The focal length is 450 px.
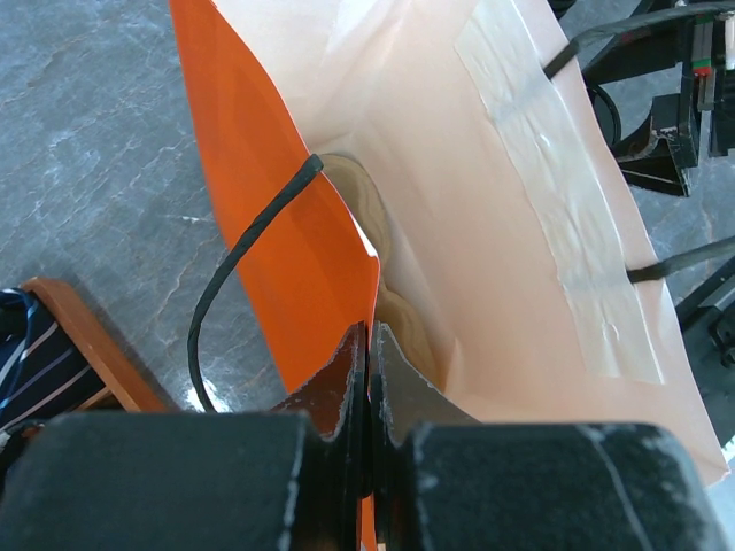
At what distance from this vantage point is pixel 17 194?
339 mm

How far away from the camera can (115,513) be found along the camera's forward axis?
0.03m

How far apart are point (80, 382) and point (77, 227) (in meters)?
0.12

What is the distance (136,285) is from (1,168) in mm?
133

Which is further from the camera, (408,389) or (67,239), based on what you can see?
(67,239)

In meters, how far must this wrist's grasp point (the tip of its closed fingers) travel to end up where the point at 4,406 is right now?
0.23

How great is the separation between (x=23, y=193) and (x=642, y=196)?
0.57 metres

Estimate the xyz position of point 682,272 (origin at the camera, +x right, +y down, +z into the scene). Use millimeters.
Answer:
(325, -5, 470)

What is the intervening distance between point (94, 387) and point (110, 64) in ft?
0.85

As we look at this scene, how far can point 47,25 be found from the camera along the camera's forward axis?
360mm

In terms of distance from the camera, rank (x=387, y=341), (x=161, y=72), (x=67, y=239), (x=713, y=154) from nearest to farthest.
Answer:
(x=387, y=341) < (x=713, y=154) < (x=67, y=239) < (x=161, y=72)

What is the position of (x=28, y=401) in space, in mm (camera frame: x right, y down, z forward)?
(-203, 73, 261)

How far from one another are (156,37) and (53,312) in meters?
0.24

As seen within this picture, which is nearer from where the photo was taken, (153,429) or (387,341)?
(153,429)

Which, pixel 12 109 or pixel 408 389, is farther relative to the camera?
pixel 12 109

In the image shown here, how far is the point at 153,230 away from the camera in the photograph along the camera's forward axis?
0.36 meters

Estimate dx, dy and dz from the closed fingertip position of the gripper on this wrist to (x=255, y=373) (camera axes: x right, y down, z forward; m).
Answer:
(-0.094, 0.059, 0.212)

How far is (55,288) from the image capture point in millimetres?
308

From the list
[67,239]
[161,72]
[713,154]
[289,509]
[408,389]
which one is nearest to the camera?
[289,509]

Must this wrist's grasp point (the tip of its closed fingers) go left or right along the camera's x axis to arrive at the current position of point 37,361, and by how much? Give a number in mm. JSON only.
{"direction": "left", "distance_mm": 199}

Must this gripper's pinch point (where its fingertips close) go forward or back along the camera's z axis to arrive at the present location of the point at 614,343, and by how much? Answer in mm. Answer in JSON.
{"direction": "forward", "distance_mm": 45}

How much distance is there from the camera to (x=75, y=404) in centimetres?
28.8

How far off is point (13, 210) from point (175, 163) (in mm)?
122

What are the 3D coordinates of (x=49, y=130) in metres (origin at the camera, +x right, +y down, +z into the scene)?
(-0.255, -0.115, 0.350)

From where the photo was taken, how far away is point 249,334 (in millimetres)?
364

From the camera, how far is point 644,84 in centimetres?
49.2

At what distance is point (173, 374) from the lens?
34.7 centimetres
